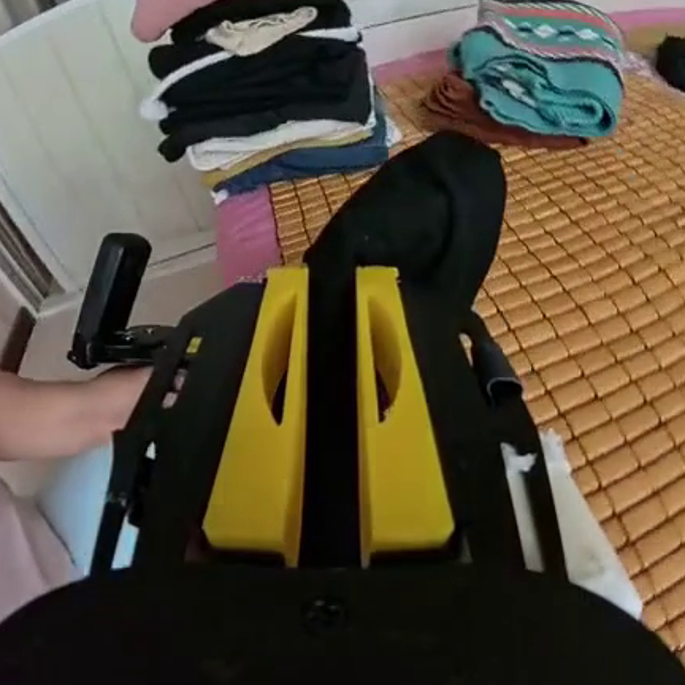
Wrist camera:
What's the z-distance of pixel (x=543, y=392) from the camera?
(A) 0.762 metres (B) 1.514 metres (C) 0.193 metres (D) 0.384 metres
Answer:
(D)
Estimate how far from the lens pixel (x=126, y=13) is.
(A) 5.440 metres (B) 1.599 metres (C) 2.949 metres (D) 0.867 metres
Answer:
(D)
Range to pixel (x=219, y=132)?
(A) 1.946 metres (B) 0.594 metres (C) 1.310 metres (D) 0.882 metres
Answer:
(B)
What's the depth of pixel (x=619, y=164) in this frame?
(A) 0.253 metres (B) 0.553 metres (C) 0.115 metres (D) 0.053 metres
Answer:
(B)
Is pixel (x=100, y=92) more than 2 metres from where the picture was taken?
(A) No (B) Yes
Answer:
(A)
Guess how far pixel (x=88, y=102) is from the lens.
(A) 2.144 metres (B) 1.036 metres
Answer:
(B)
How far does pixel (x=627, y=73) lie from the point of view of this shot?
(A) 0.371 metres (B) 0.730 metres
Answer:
(B)
